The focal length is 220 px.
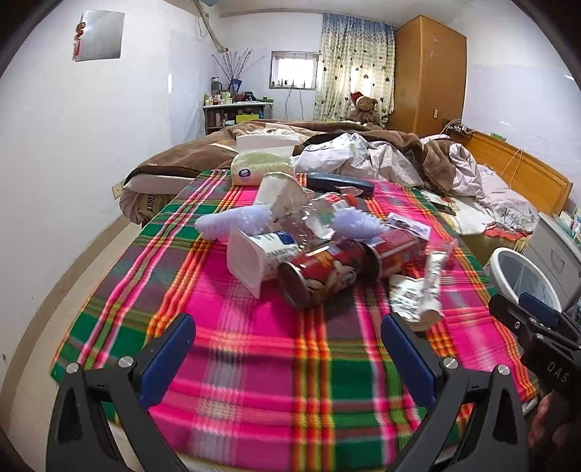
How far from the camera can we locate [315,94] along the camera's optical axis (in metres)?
2.19

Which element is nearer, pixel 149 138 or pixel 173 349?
pixel 173 349

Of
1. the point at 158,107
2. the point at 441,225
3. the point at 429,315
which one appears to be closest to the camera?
the point at 429,315

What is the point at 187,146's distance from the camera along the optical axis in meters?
0.74

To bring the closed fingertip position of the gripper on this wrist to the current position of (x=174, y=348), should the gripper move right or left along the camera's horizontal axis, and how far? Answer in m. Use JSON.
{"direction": "left", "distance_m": 0.049}

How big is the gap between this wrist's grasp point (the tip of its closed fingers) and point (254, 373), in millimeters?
76

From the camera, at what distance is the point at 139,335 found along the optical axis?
17.2cm

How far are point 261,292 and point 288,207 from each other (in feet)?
0.38

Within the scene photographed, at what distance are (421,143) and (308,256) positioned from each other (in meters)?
0.96

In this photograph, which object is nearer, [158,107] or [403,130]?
[158,107]

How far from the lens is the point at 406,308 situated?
201 mm

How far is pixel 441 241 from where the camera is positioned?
0.33 m

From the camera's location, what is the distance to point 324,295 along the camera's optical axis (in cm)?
20.2

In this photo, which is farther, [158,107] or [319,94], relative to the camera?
[319,94]

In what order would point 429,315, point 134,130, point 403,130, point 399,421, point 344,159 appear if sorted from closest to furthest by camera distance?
point 399,421 → point 429,315 → point 344,159 → point 134,130 → point 403,130

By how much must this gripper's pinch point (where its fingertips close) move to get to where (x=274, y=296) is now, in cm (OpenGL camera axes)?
(-1.3, -1.2, -10.0)

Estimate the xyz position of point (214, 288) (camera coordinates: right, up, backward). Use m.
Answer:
(-0.079, -0.041, -0.234)

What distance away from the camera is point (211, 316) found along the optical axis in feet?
0.67

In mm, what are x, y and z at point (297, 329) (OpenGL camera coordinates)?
(10, -73, -199)

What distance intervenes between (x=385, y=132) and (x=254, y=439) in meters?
1.14

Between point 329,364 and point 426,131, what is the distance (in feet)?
7.42

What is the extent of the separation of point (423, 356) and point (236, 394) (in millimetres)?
138

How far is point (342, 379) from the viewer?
0.16 m

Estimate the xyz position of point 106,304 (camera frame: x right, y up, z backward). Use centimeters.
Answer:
(-20.8, -6.2, -19.1)

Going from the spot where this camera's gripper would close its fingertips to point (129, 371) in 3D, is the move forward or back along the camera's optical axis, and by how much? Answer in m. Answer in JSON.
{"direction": "back", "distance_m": 0.075}

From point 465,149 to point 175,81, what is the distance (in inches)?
87.82

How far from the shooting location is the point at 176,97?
4.803 ft
